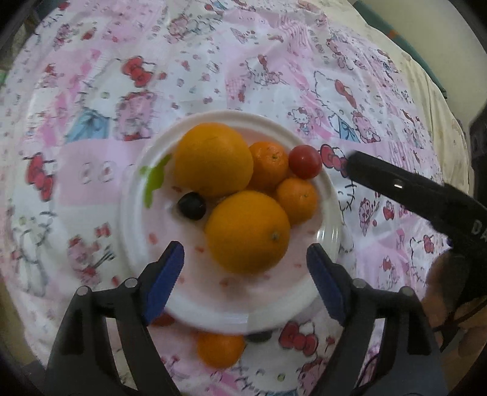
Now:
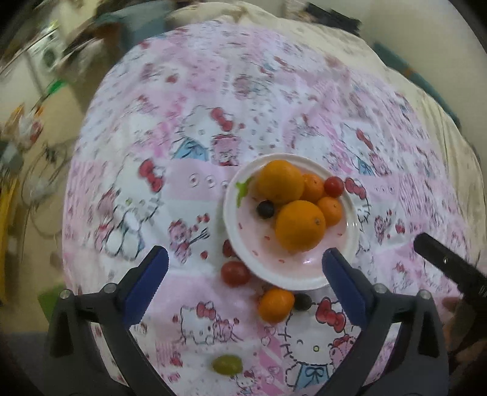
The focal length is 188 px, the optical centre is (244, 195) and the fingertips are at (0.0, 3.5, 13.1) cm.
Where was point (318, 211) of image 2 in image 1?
[277, 211]
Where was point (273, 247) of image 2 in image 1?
[209, 264]
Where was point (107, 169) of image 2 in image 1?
[8, 177]
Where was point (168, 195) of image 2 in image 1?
[60, 202]
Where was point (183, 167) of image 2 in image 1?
[75, 156]
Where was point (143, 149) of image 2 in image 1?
[34, 138]
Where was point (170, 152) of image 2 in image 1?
[64, 134]
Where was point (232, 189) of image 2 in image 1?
[137, 180]
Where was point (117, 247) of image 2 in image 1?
[26, 281]
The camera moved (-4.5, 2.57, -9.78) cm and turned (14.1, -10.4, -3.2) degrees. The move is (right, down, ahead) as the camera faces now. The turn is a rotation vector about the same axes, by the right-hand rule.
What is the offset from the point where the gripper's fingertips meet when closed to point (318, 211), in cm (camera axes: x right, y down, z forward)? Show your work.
Match in image 1: (277, 211)
Lens distortion: small
Without the rotation = (277, 211) rotated by (-14.1, 10.4, 3.2) degrees = (314, 265)
Parallax in y = 265 - 211 = 54 px
Pixels from centre = 265 - 195 = 70 px
Depth = (focal length * move down - pixels from centre * move ahead) / parallax = (188 * 2.57 - 70 * (-9.78)) / 54 = (483.16 - (-684.6)) / 54 = 1167.76 / 54 = 21.6 cm
Right of the camera: about 9.1 cm
Down from the camera: about 2.0 cm
Offset = (right, down, depth) - fingertips = (9.1, 2.0, 21.6) - (0.0, 3.5, 13.1) = (9.1, -1.5, 8.5) cm
Between the fingers? no
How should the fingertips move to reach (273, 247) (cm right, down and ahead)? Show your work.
Match in image 1: (209, 264)
Lens distortion: small
Without the rotation = (209, 264) rotated by (-14.1, 10.4, 3.2) degrees = (236, 319)
Parallax in y = 319 - 247 = 72 px
Pixels from centre = 319 - 195 = 124 px
Depth = (focal length * move down - pixels from centre * move ahead) / parallax = (188 * 2.57 - 124 * (-9.78)) / 72 = (483.16 - (-1212.72)) / 72 = 1695.88 / 72 = 23.6 cm
Right of the camera: about 3.7 cm
Down from the camera: about 6.7 cm
Offset = (right, down, depth) - fingertips = (3.7, 6.7, 23.6) - (0.0, 3.5, 13.1) = (3.7, 3.2, 10.5) cm
Between the fingers? no
